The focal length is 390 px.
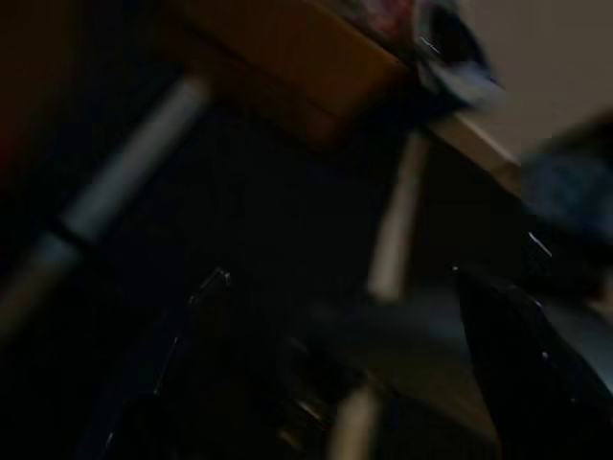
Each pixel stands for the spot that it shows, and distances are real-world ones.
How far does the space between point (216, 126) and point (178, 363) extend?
855 millimetres

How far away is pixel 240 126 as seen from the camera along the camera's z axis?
895 mm

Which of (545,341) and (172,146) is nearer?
(545,341)

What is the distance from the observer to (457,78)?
37.03 inches

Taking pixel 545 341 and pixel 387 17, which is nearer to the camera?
pixel 545 341

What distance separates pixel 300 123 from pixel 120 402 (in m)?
0.869

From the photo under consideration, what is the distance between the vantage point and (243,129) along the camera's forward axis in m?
0.893

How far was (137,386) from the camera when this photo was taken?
6.8 centimetres

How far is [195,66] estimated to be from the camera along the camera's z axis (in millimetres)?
856

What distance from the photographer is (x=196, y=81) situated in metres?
0.883

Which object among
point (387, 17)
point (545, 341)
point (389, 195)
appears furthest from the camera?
point (389, 195)

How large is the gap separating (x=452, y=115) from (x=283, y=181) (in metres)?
0.446

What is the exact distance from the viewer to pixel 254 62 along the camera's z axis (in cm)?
80.6

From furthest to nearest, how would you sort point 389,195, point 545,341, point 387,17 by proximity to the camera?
point 389,195 → point 387,17 → point 545,341

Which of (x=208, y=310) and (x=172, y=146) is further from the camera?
(x=172, y=146)

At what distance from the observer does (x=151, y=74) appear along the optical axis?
866 mm

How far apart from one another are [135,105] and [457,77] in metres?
0.742

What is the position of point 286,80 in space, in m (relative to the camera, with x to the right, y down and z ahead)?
(-0.048, -0.310, 0.814)

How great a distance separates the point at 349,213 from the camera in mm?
912

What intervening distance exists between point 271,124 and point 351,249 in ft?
1.136

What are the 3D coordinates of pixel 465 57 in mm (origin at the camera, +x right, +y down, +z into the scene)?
(386, -426, 970)

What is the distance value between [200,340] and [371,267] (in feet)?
2.642

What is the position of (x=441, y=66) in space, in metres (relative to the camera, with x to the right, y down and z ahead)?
(0.299, -0.370, 0.889)
